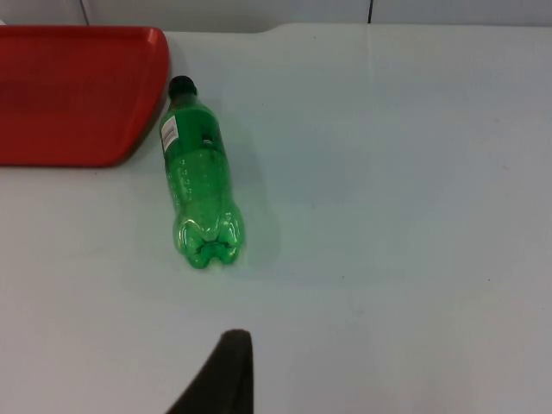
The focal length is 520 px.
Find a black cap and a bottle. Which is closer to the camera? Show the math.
Black cap: at (181, 84), depth ≈ 58.1 cm
Bottle: at (208, 230), depth ≈ 44.8 cm
Depths: 44.8 < 58.1
Answer: bottle
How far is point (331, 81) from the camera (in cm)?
65.2
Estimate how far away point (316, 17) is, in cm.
73.6
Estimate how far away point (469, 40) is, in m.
0.704
